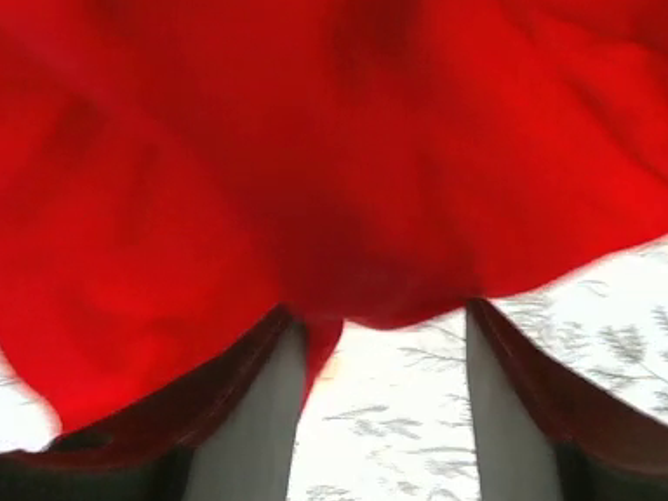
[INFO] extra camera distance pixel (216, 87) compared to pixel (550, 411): 8 centimeters
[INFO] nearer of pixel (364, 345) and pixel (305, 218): Pixel (305, 218)
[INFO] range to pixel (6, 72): 16 centimeters
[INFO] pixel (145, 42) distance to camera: 16 centimeters
